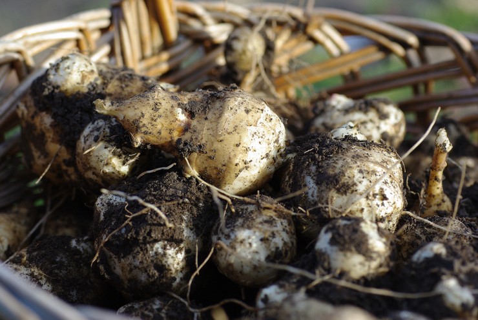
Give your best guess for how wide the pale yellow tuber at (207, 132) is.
0.037 m
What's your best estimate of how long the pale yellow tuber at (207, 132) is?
0.080 m
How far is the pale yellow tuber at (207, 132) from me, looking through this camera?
0.290 m
